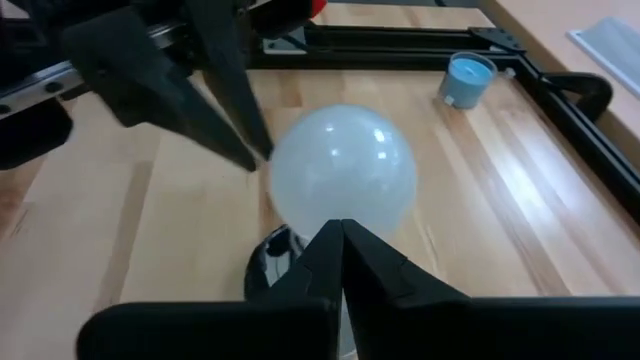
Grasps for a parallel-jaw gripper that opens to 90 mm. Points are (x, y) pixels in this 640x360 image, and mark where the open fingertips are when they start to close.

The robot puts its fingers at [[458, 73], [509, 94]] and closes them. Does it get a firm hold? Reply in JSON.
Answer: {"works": false, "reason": "finger_hits_object"}

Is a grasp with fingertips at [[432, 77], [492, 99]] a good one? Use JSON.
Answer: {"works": true}

